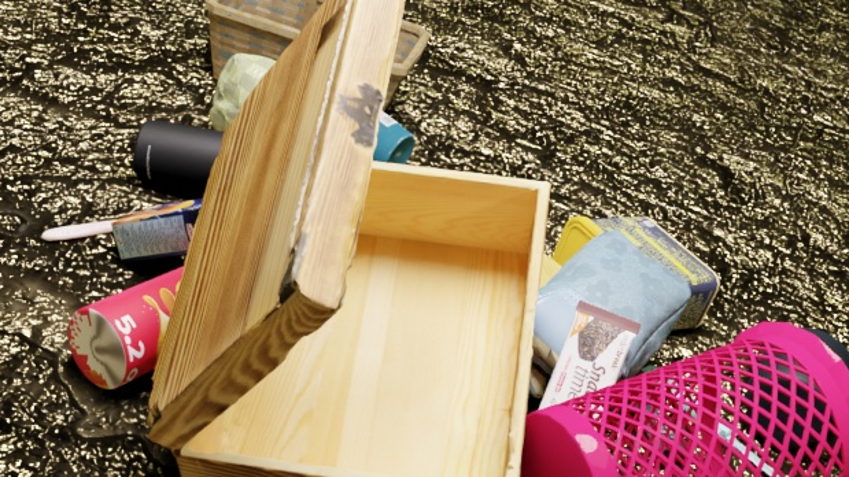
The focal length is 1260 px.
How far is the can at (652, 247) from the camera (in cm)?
128.0
